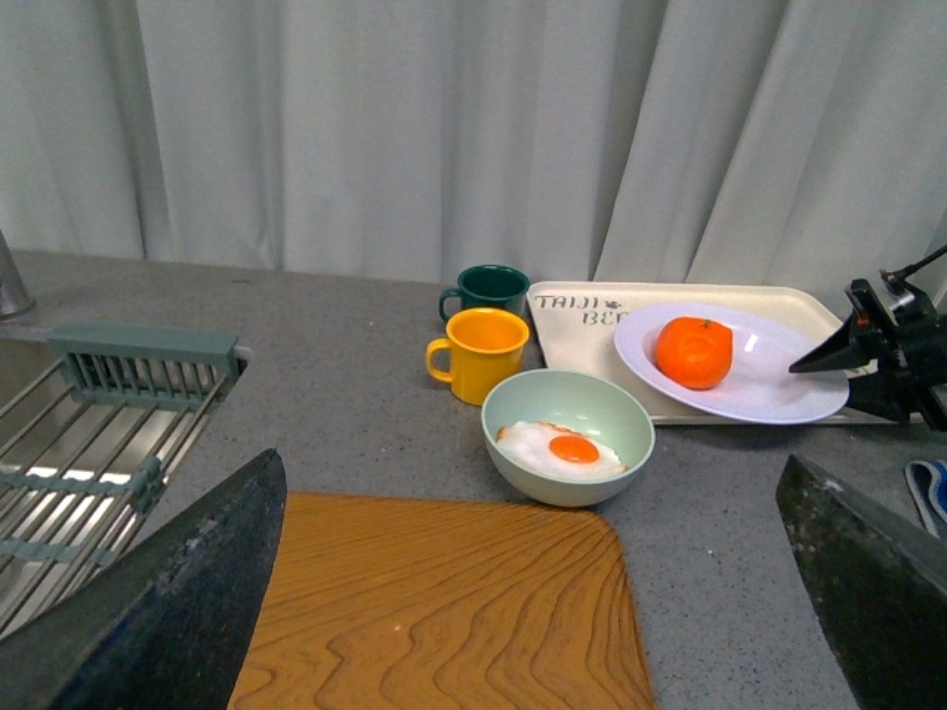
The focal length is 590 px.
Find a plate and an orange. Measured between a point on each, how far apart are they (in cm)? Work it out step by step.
Plate: at (761, 392), depth ≈ 59.4 cm
Orange: at (696, 346), depth ≈ 56.5 cm
Difference across the image ≈ 9.0 cm
Depth difference = 59.4 - 56.5 = 2.9 cm
Distance = √(difference across the image² + depth difference²) = √(9.0² + 2.9²) = 9.5 cm
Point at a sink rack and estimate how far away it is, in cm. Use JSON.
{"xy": [136, 392], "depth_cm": 64.7}
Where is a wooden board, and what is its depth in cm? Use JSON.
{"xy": [429, 605], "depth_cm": 36.9}
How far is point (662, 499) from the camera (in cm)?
47.3
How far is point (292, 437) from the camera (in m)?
0.509
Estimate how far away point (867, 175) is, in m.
0.660
